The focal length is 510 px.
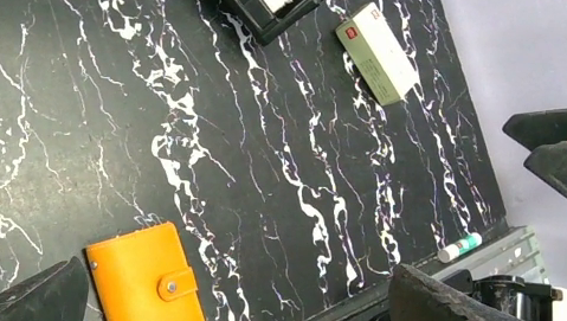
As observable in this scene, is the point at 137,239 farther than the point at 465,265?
No

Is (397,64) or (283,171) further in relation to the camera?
(397,64)

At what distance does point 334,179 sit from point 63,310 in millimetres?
480

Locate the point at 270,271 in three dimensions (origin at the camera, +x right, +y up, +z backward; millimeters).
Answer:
(-13, -111, -504)

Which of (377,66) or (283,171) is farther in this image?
(377,66)

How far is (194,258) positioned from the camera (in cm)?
45.5

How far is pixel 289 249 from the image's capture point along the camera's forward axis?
1.722 ft

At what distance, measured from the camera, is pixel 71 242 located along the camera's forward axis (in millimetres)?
391

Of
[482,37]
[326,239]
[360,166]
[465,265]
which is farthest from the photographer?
[482,37]

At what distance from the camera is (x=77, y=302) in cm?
13.4

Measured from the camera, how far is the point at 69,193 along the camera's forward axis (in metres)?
0.400

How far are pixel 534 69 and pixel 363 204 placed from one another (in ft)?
1.166

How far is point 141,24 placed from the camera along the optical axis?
480 millimetres

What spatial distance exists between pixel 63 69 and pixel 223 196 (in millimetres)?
181

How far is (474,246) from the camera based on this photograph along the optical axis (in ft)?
2.383

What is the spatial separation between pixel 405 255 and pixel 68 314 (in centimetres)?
55.3

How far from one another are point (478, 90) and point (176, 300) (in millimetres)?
597

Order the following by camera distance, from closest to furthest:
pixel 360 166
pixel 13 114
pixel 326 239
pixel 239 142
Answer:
1. pixel 13 114
2. pixel 239 142
3. pixel 326 239
4. pixel 360 166

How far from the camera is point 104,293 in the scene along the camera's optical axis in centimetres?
38.7

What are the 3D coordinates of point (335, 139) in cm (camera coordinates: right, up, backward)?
(5.9, 2.3, -60.5)

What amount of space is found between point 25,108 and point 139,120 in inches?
3.79

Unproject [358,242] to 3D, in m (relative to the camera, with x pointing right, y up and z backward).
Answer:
(0.084, -0.094, -0.588)

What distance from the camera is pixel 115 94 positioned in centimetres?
44.7
